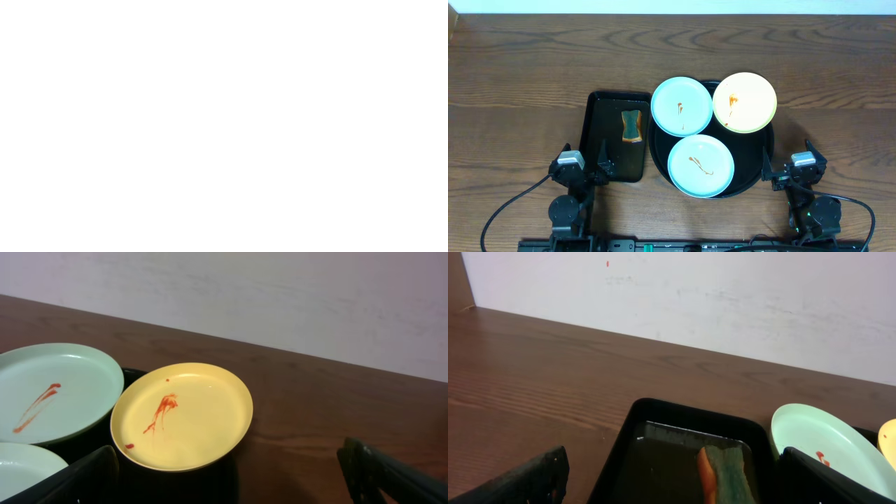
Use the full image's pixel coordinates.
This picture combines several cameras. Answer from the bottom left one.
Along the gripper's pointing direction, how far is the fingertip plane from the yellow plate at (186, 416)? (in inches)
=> Around 7.5 inches forward.
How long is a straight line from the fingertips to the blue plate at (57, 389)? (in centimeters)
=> I estimate 32.3 centimeters.
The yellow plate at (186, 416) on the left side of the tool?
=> yep
